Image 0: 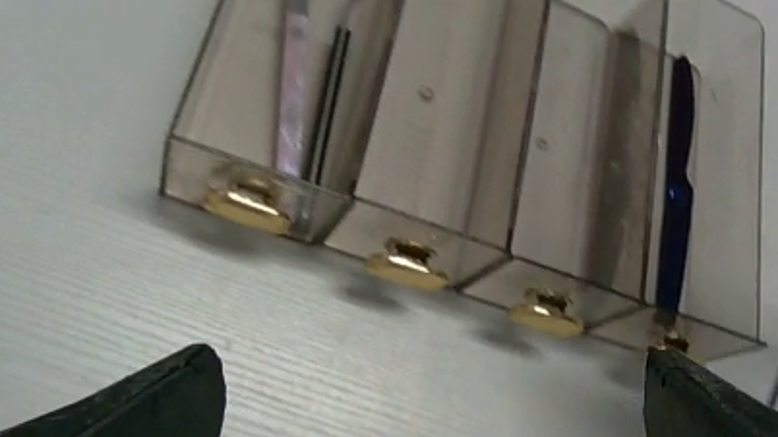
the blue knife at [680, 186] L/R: right
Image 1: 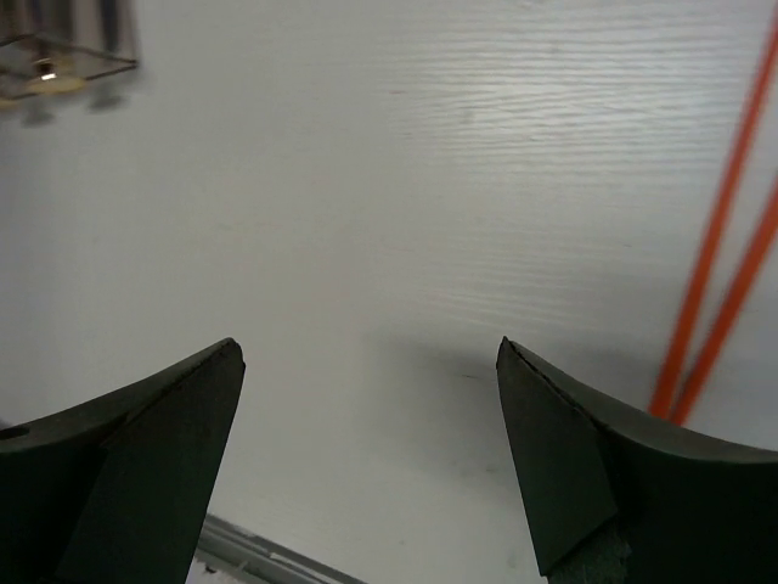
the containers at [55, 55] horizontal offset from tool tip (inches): 8 to the left
